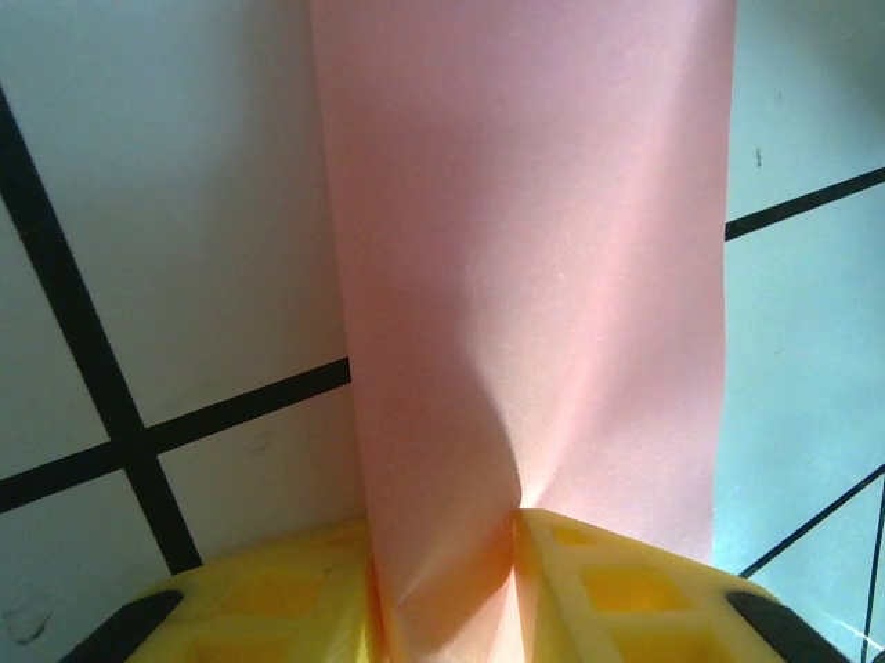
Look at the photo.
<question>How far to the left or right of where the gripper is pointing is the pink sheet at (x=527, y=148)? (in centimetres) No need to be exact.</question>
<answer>right: 1</answer>
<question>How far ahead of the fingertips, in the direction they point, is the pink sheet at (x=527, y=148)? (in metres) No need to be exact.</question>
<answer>0.02</answer>
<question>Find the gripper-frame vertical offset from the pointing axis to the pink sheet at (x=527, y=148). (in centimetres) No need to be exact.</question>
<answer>up: 6</answer>
